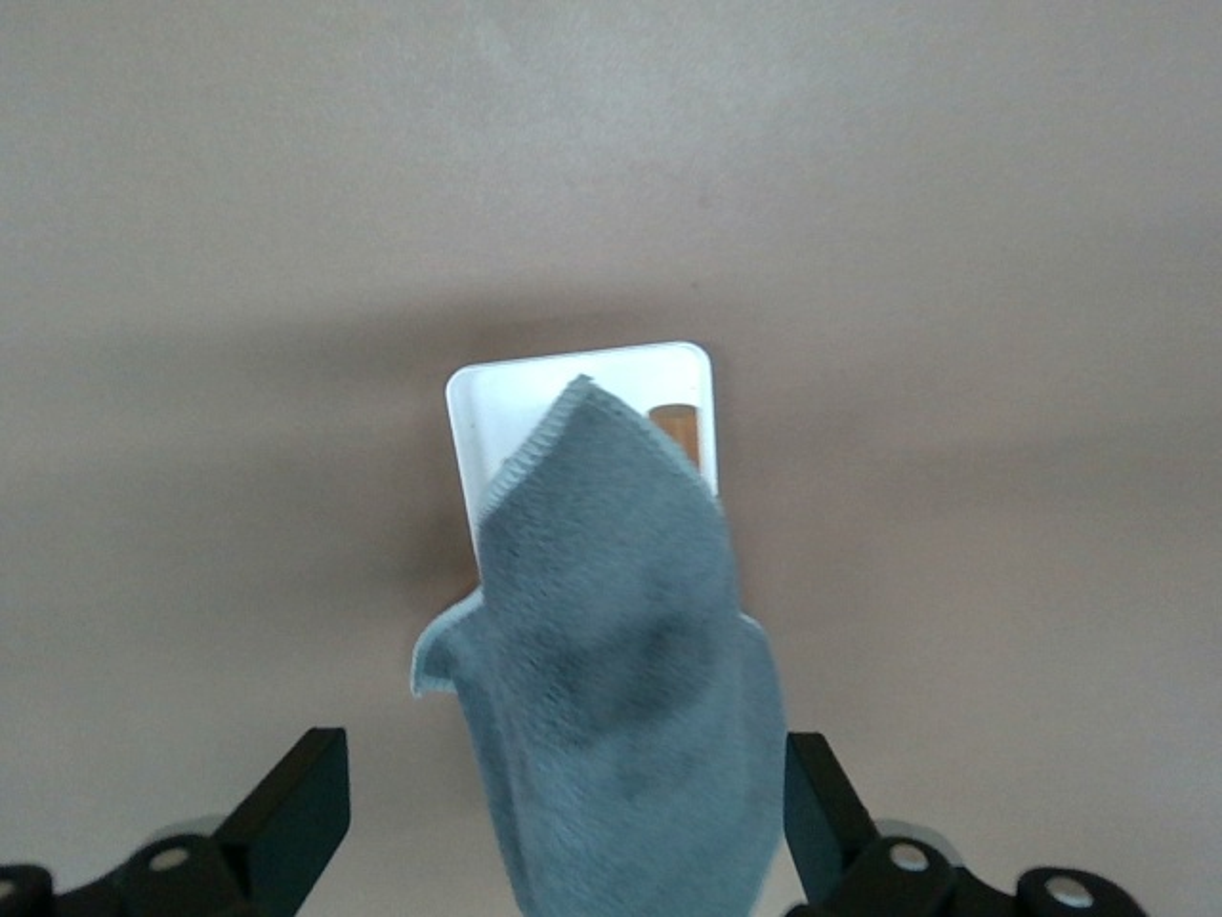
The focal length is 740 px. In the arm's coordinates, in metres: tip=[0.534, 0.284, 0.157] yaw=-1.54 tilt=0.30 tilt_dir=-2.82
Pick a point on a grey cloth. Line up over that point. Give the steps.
Grey cloth: pixel (608, 669)
Spot straight below the gripper: (566, 666)
Gap right in the picture ≈ 0.011 m
Gap up in the picture ≈ -0.004 m
Picture right, in the arm's axes = (cos(yaw), sin(yaw)) = (cos(-1.54), sin(-1.54)) = (0.031, -1.000)
Picture up, in the arm's axes = (-sin(yaw), cos(yaw)) = (1.000, 0.031)
Move = gap right · picture right + gap up · picture up = 0.011 · (0.031, -1.000) + (-0.004) · (1.000, 0.031) = (-0.004, -0.011) m
New position = tip + move = (0.534, 0.284) + (-0.004, -0.011) = (0.530, 0.273) m
Distance to move = √((-0.004)² + (-0.011)²) = 0.012 m
Lined up before the move (within 0.02 m)? 0.012 < 0.02, so yes
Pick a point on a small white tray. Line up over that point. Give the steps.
Small white tray: pixel (499, 402)
Spot straight below the gripper: (566, 666)
Gap right in the picture ≈ -0.022 m
Gap up in the picture ≈ 0.036 m
Picture right, in the arm's axes = (cos(yaw), sin(yaw)) = (cos(-1.54), sin(-1.54)) = (0.031, -1.000)
Picture up, in the arm's axes = (-sin(yaw), cos(yaw)) = (1.000, 0.031)
Move = gap right · picture right + gap up · picture up = -0.022 · (0.031, -1.000) + 0.036 · (1.000, 0.031) = (0.035, 0.023) m
New position = tip + move = (0.534, 0.284) + (0.035, 0.023) = (0.569, 0.307) m
Distance to move = √(0.035² + 0.023²) = 0.042 m
Lined up before the move (within 0.02 m)? 0.042 ≥ 0.02, so no
